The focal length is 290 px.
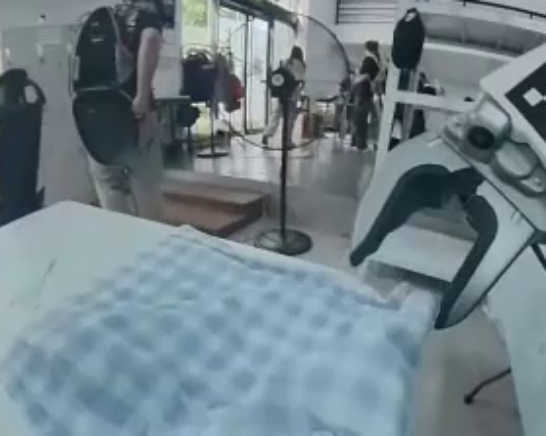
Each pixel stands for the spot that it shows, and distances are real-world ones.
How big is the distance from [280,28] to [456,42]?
213.06 inches

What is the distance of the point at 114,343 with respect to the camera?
0.675ft

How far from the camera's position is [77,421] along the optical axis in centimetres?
15.0

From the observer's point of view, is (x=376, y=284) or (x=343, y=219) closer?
(x=376, y=284)

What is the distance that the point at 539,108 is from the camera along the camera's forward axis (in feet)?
0.431

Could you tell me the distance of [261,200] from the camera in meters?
2.580

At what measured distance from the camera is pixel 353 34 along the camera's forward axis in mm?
6673

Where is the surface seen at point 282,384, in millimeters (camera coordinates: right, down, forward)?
(3, 104, 168)

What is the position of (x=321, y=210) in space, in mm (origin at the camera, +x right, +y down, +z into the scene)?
(390, -71, 2408)

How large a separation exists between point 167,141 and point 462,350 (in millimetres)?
4051

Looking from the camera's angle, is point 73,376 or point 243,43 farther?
point 243,43

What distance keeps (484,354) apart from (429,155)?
1366mm

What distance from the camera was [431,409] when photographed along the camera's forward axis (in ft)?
2.685

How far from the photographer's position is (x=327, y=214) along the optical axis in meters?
2.391

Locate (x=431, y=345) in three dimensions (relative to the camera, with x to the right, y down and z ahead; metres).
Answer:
(0.726, 0.563, 1.139)

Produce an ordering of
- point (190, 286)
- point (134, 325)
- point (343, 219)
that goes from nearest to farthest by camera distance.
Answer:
1. point (134, 325)
2. point (190, 286)
3. point (343, 219)

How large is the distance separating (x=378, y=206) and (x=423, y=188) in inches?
1.56

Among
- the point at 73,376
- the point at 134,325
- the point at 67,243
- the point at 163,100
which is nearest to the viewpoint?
the point at 73,376

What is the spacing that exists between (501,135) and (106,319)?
0.318 meters

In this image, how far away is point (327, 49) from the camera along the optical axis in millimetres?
6177

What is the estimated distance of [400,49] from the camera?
1.230 m

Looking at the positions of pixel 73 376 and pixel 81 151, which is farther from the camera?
pixel 81 151

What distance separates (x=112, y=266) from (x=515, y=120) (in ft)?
1.331
